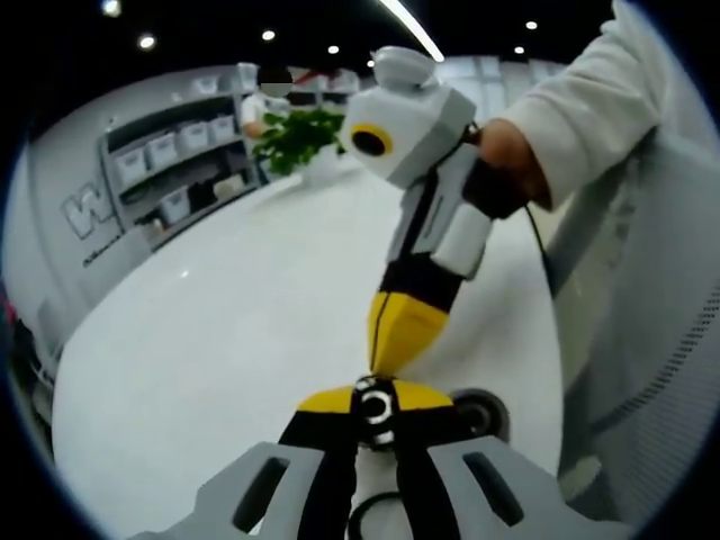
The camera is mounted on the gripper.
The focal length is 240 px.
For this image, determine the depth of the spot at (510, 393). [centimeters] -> around 11.7 cm
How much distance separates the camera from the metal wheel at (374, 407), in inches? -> around 4.0 in
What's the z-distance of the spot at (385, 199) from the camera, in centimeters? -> around 47.2 cm
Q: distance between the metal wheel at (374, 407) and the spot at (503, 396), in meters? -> around 0.082 m
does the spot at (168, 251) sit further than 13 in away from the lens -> yes
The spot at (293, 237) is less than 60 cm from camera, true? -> yes
